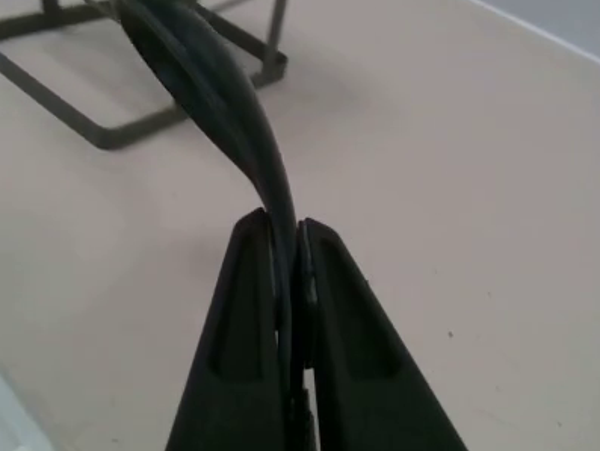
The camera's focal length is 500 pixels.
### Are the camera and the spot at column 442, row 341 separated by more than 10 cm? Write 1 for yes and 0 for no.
1

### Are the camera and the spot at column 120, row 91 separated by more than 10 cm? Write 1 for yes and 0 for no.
1

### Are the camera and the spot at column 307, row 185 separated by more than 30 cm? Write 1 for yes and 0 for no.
0

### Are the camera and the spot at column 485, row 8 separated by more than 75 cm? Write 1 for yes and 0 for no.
0

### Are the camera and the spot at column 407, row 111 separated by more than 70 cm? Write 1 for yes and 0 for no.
0

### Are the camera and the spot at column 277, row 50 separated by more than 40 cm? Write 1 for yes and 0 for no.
0

